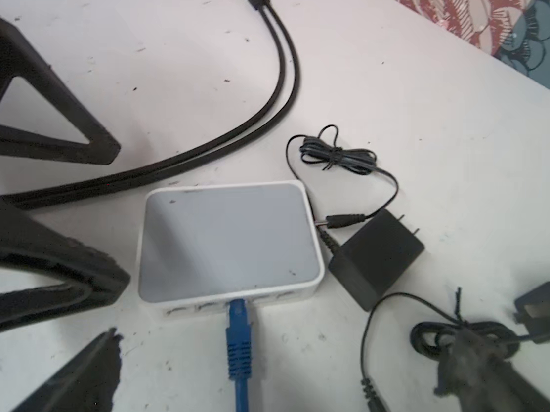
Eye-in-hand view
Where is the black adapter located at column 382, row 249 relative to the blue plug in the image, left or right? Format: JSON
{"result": "right"}
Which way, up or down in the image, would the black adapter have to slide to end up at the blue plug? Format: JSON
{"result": "down"}
